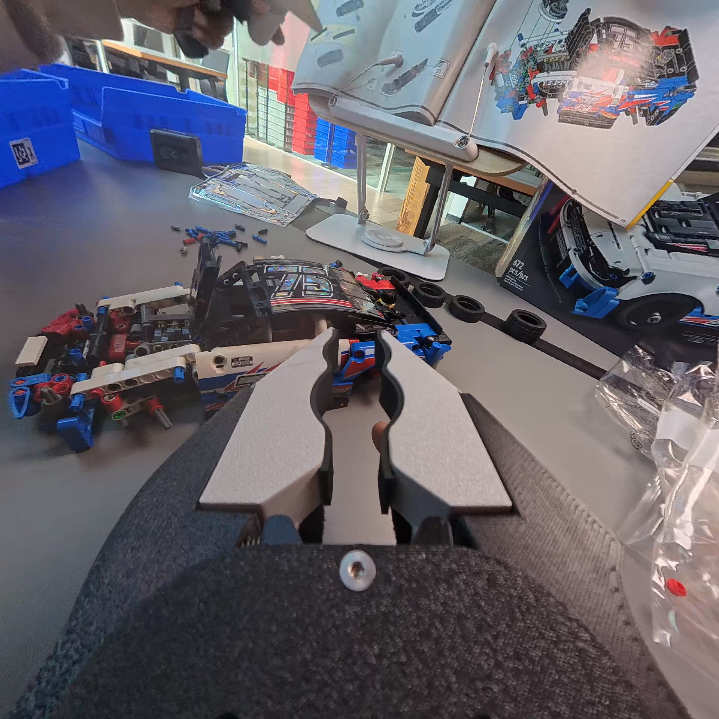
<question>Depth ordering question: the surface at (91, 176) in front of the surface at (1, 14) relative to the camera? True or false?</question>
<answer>false</answer>
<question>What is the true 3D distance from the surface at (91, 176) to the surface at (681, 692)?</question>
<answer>Somewhere around 0.775 metres.</answer>
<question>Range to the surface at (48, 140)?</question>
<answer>Somewhere near 0.425 metres.</answer>
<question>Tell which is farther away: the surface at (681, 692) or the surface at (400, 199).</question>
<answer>The farther one is the surface at (400, 199).</answer>
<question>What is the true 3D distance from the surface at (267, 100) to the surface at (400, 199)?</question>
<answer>The distance is about 2.624 metres.</answer>
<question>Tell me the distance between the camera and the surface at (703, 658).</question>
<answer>The camera is 0.140 metres from the surface at (703, 658).</answer>
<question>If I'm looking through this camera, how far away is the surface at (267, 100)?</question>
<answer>Roughly 4.395 metres.</answer>
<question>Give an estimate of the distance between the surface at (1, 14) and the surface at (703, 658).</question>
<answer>That's roughly 0.593 metres.</answer>
